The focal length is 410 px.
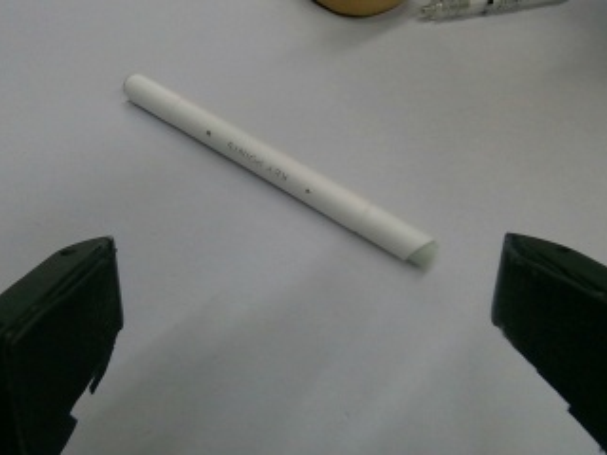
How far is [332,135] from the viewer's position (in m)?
0.192

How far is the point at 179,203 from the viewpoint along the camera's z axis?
0.502ft

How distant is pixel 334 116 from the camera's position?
0.657ft

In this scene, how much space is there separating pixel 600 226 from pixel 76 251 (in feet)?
0.680

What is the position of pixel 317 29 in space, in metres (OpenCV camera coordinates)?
(0.008, -0.117, 0.243)

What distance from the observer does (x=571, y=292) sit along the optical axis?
0.242 feet

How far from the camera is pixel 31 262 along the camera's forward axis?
12.7 cm

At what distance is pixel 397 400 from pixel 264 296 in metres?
0.052

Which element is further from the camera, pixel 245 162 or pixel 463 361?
pixel 245 162

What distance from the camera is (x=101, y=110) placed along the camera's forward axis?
172mm

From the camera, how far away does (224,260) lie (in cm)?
14.3

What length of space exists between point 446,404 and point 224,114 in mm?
144

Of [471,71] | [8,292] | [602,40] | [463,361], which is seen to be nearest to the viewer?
[8,292]

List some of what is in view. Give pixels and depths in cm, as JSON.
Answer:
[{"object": "white pen", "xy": [279, 171], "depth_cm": 15.9}]

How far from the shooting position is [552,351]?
0.259ft

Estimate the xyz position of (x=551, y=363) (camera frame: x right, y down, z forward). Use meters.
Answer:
(0.045, 0.025, 0.080)

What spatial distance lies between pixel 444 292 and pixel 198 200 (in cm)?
9.8

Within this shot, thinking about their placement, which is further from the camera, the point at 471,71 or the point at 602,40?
the point at 602,40
